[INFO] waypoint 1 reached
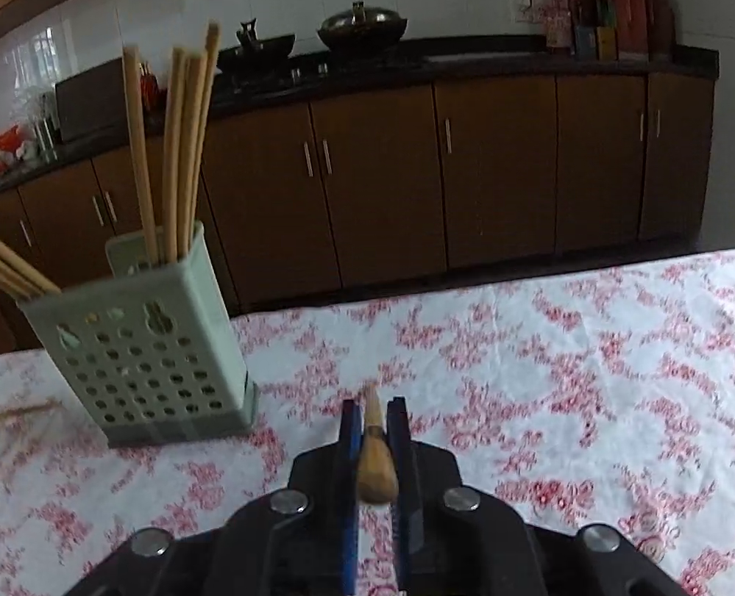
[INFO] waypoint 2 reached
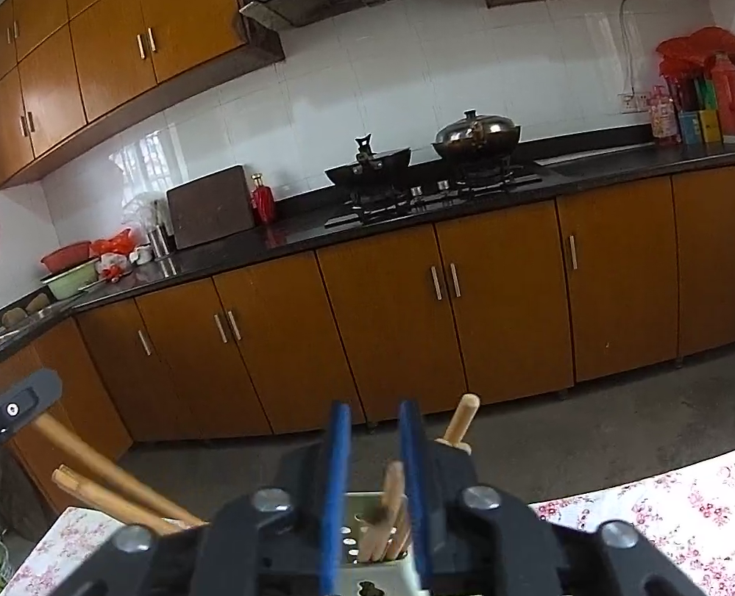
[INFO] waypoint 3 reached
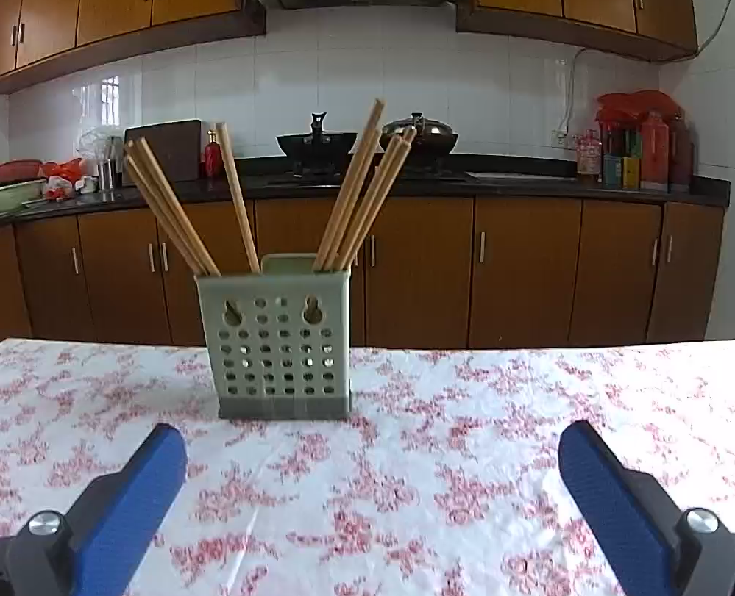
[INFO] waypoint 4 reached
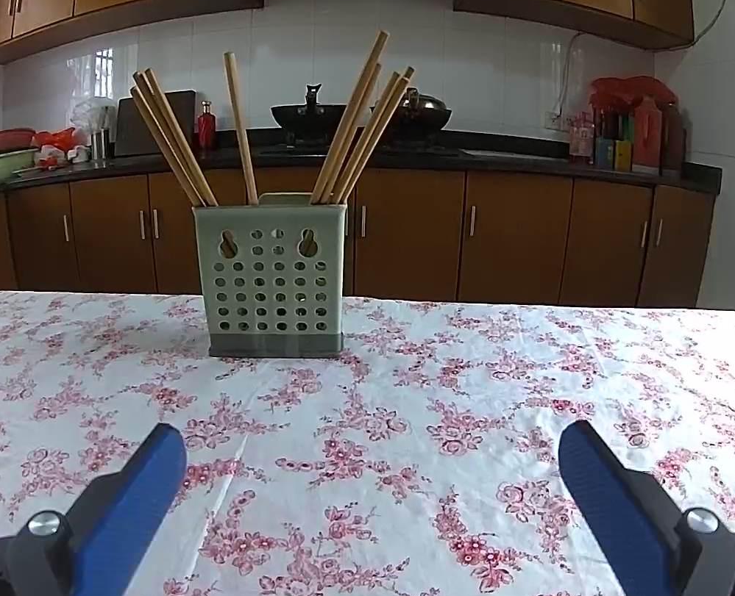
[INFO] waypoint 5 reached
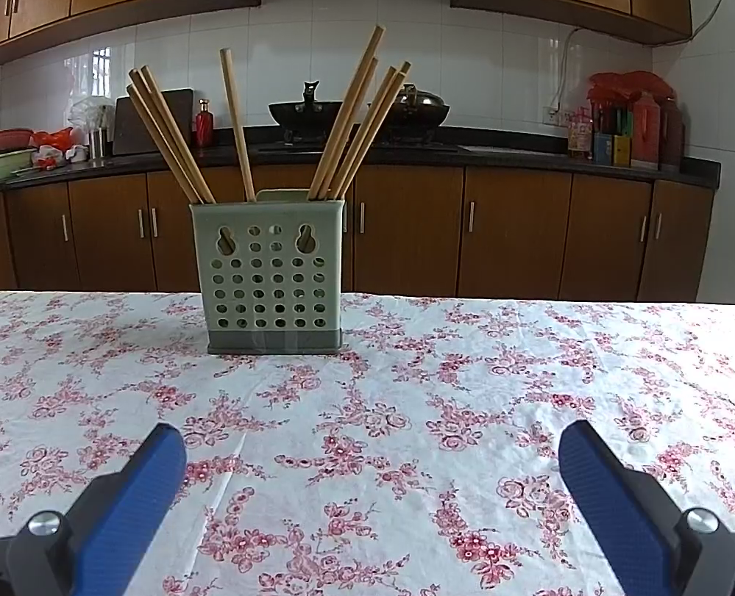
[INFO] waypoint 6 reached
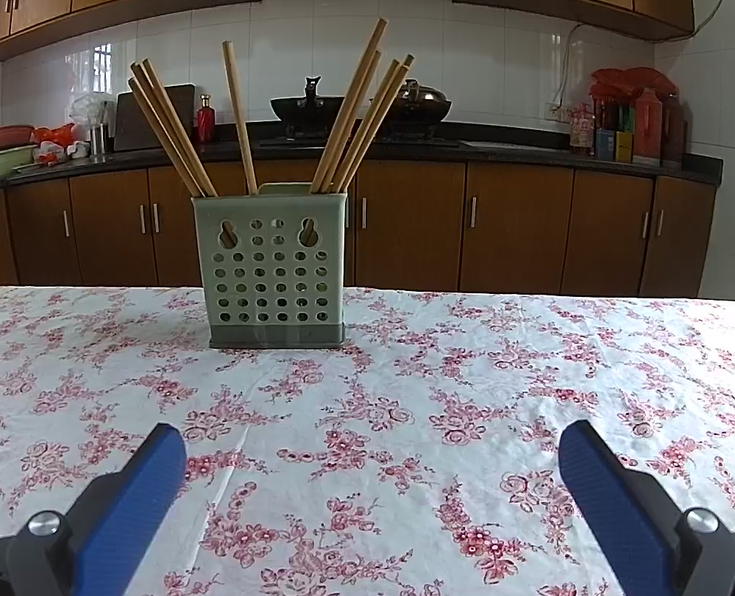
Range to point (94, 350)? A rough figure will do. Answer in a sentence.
The camera depth at point (94, 350) is 0.4 meters.

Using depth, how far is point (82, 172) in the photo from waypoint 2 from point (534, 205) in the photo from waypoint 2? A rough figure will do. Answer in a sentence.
The estimated distance from point (534, 205) in the photo from waypoint 2 to point (82, 172) in the photo from waypoint 2 is 2.2 meters.

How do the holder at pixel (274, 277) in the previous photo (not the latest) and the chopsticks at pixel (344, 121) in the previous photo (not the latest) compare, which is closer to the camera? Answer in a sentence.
Out of the holder at pixel (274, 277) in the previous photo (not the latest) and the chopsticks at pixel (344, 121) in the previous photo (not the latest), closest to the camera is the chopsticks.

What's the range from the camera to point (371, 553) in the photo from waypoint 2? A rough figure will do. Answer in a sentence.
The depth of point (371, 553) in the photo from waypoint 2 is 0.2 meters.

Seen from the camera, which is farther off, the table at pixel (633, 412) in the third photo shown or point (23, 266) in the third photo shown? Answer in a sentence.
For the table at pixel (633, 412) in the third photo shown versus point (23, 266) in the third photo shown, the deeper object is point (23, 266) in the third photo shown.

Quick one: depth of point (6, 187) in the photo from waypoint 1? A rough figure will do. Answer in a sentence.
Relative to the camera, point (6, 187) in the photo from waypoint 1 sits at a depth of 1.3 meters.

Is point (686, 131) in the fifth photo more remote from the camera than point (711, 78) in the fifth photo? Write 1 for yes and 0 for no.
1

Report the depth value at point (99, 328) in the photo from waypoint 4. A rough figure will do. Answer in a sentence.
Relative to the camera, point (99, 328) in the photo from waypoint 4 sits at a depth of 0.4 meters.

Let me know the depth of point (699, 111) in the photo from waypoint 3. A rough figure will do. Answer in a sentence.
In camera coordinates, point (699, 111) in the photo from waypoint 3 has a depth of 1.6 meters.

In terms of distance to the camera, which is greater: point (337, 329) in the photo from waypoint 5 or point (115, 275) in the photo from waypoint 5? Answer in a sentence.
Of point (337, 329) in the photo from waypoint 5 and point (115, 275) in the photo from waypoint 5, the one with the larger depth is point (115, 275) in the photo from waypoint 5.

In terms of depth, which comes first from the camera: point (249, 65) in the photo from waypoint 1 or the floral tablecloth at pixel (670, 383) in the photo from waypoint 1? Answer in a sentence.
For point (249, 65) in the photo from waypoint 1 versus the floral tablecloth at pixel (670, 383) in the photo from waypoint 1, closer to the camera is the floral tablecloth at pixel (670, 383) in the photo from waypoint 1.

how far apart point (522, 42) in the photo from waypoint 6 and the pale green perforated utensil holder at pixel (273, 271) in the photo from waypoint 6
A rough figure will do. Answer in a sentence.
The distance separating point (522, 42) in the photo from waypoint 6 and the pale green perforated utensil holder at pixel (273, 271) in the photo from waypoint 6 is roughly 2.0 meters.

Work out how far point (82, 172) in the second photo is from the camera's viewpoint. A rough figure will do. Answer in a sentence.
Point (82, 172) in the second photo has a depth from the camera of 2.0 meters.

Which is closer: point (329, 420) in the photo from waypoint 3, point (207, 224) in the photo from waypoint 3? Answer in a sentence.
Weighing point (329, 420) in the photo from waypoint 3 against point (207, 224) in the photo from waypoint 3 for camera distance, the nearer is point (329, 420) in the photo from waypoint 3.

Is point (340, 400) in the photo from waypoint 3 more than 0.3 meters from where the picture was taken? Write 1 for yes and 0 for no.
1

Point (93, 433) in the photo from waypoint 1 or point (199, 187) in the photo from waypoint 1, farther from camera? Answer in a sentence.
Between point (93, 433) in the photo from waypoint 1 and point (199, 187) in the photo from waypoint 1, the greater distance from the camera belongs to point (199, 187) in the photo from waypoint 1.

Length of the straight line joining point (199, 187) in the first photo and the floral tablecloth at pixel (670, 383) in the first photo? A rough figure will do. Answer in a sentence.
The distance of point (199, 187) in the first photo from the floral tablecloth at pixel (670, 383) in the first photo is about 1.4 meters.

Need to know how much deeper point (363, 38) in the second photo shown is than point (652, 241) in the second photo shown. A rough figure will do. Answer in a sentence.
The depth of point (363, 38) in the second photo shown exceeds that of point (652, 241) in the second photo shown by 0.4 meters.

